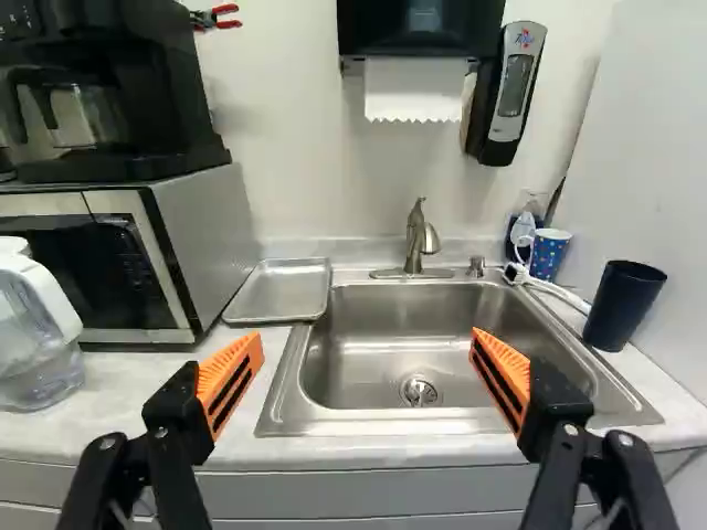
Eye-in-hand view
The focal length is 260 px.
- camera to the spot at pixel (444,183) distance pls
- 31.4 inches
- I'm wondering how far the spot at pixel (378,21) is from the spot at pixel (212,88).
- 18.5 inches
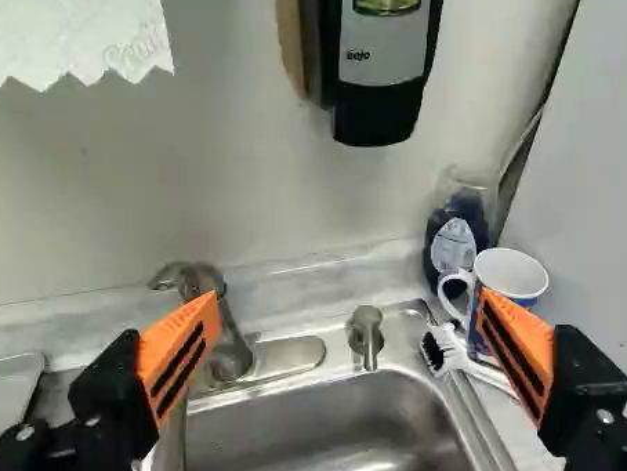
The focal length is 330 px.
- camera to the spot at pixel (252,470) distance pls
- 20.7 inches
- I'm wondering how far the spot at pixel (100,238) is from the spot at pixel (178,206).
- 4.3 inches
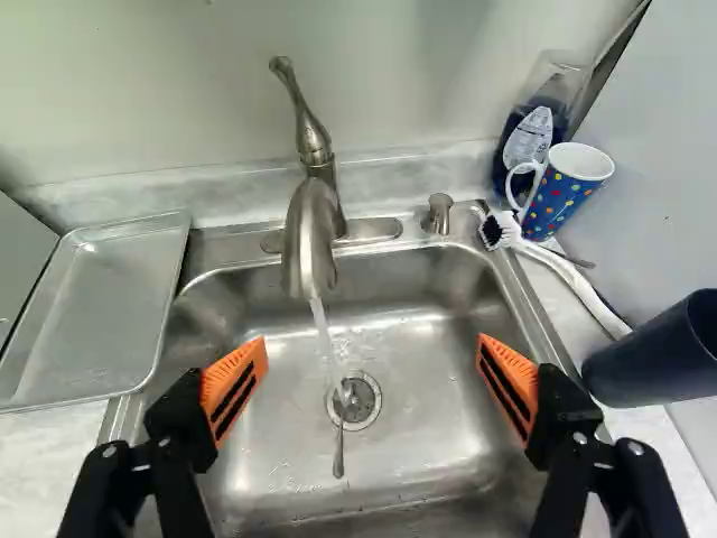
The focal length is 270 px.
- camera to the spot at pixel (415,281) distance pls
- 21.6 inches
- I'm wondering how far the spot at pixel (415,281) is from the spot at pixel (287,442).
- 15.5 inches
